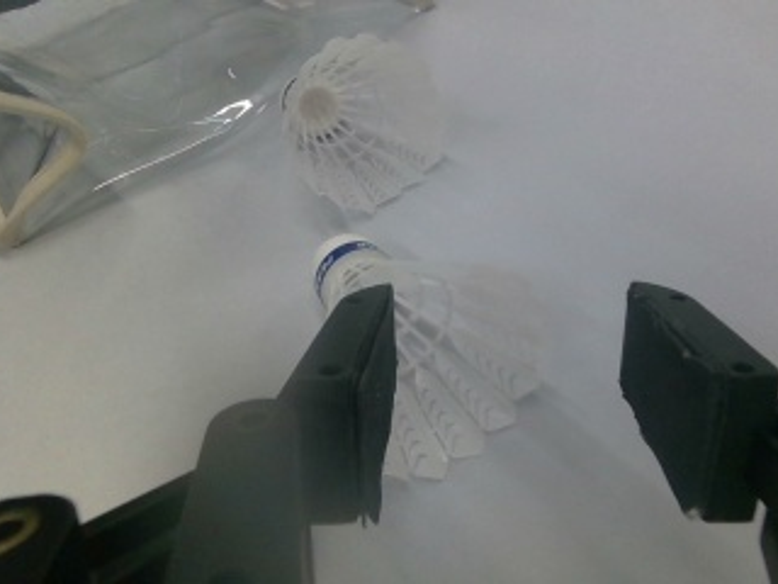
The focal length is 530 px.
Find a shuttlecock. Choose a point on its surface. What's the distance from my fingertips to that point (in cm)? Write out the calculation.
Where the fingertips would meet: at (505, 322), depth ≈ 11.2 cm
Shuttlecock: at (363, 120), depth ≈ 21.0 cm
Ahead = object depth − fingertip depth = 21.0 − 11.2 = 9.8 cm
Right of the fingertips ≈ -4.9 cm
Down from the fingertips ≈ -7.4 cm
Total distance = √(ahead² + right² + down²) = √(9.8² + (-4.9)² + (-7.4)²) = 13.2 cm
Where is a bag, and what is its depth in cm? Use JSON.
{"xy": [96, 98], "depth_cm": 30.1}
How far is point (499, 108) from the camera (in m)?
0.233
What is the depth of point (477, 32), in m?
0.272
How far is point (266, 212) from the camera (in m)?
0.218
